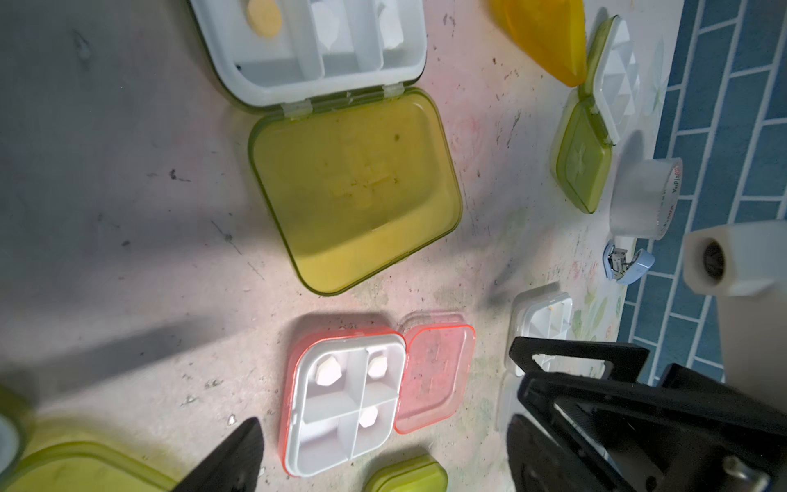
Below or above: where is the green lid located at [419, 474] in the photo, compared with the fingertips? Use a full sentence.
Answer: In the photo, the green lid located at [419, 474] is below the fingertips.
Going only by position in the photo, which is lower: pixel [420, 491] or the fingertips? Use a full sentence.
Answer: In the photo, pixel [420, 491] appears lower than the fingertips.
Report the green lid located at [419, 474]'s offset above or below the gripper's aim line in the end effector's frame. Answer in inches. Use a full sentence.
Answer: In the gripper's frame, the vertical correction needed to align with the green lid located at [419, 474] is 5.2 inches down.
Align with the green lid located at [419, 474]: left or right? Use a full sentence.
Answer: Relative to my fingers, the green lid located at [419, 474] is on my right.
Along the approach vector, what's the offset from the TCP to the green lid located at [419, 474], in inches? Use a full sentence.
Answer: Only counting the approach direction, the green lid located at [419, 474] is forward of the fingertip plane by 2.1 inches.
